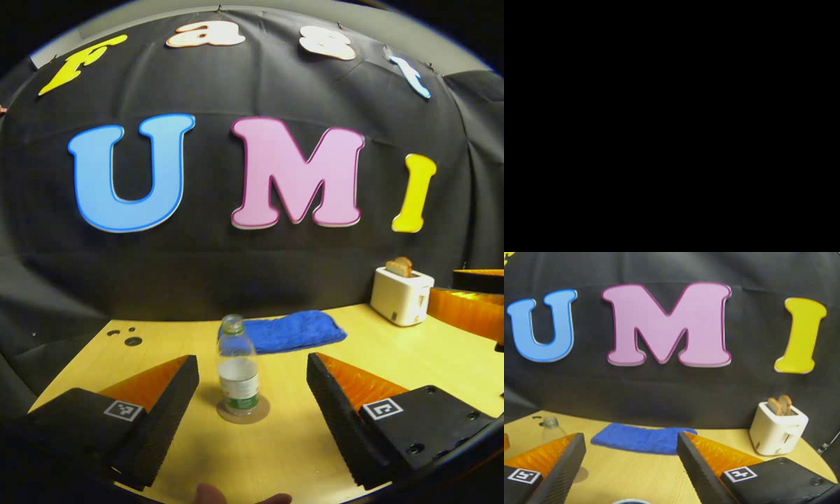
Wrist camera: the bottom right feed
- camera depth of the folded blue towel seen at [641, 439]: 64.4 cm.
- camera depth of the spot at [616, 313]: 58.4 cm.
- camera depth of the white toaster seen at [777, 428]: 47.4 cm.
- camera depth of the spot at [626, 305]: 57.6 cm.
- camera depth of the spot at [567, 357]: 63.3 cm.
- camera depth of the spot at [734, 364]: 61.4 cm.
